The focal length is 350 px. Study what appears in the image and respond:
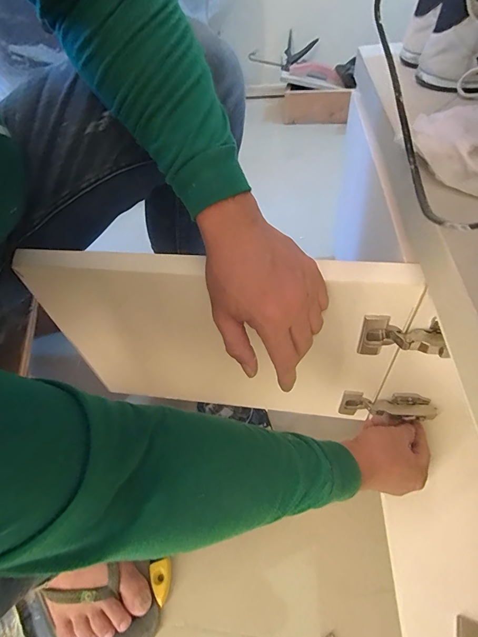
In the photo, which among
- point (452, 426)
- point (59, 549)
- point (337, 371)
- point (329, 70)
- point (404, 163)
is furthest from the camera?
point (329, 70)

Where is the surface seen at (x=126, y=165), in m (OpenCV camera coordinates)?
(-0.122, -0.165, 0.375)

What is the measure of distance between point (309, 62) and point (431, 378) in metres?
1.326

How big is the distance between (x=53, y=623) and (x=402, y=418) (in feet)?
1.710

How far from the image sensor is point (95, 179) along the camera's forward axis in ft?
1.248

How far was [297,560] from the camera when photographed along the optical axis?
1.564 ft

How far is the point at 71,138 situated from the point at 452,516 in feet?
2.068

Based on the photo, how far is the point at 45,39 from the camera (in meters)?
0.665

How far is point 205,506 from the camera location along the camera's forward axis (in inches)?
9.56

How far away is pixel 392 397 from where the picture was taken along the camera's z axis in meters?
0.467

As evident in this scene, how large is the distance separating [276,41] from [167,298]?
1516mm

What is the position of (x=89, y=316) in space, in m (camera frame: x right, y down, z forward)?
(-0.177, -0.003, 0.414)

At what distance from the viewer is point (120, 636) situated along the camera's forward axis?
42.5cm

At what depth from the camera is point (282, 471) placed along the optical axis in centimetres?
29.8

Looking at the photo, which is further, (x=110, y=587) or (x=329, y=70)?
(x=329, y=70)

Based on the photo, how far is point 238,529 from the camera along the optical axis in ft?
0.857

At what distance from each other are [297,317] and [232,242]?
83 mm

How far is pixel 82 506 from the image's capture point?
0.591 feet

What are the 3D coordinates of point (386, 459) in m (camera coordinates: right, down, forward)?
(0.156, 0.149, 0.369)

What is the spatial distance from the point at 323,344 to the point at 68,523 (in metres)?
0.283

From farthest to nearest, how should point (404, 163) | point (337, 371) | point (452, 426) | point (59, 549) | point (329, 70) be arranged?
point (329, 70) > point (452, 426) > point (337, 371) > point (404, 163) > point (59, 549)

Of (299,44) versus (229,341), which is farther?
(299,44)
